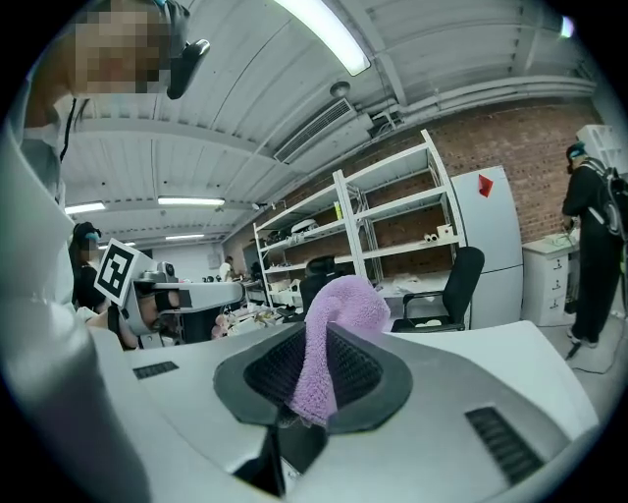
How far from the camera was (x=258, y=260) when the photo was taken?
3.583 m

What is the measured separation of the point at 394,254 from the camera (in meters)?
1.937

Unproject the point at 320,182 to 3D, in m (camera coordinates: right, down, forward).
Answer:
(0.104, -1.276, 2.641)

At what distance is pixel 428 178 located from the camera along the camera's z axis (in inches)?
60.14

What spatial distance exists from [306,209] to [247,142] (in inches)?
54.44

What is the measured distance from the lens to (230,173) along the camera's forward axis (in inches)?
96.89

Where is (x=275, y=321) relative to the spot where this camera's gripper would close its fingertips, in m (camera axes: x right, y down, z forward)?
(-0.660, 1.153, 2.214)

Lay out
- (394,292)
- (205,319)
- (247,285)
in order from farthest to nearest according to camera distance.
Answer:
(247,285), (394,292), (205,319)

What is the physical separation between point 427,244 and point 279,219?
7.159 feet

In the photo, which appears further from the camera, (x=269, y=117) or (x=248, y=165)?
(x=248, y=165)

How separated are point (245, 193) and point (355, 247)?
320.1cm

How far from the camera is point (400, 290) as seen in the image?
50.66 inches

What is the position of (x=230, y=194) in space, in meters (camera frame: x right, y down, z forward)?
(-2.085, -1.385, 3.243)

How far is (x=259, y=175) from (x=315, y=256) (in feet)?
6.858

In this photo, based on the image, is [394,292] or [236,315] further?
[236,315]

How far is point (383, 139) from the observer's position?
1.822 metres

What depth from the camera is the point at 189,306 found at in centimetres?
13.2

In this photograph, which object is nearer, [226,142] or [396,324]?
[396,324]

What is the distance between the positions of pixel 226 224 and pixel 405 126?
6.178 meters

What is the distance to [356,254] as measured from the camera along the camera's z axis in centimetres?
158.3

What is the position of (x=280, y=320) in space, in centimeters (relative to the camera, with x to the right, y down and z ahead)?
(-58.9, 119.9, 235.4)

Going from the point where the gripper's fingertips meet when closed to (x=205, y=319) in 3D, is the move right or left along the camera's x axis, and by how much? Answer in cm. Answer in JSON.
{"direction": "left", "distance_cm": 14.3}

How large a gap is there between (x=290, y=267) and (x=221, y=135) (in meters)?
2.205

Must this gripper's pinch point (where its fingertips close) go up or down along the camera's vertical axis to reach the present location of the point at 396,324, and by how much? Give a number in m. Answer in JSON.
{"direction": "down", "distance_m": 0.577}

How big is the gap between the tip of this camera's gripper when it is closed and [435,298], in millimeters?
1508

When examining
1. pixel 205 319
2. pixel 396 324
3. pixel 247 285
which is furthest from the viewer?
pixel 247 285

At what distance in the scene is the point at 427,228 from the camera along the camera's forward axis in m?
1.623
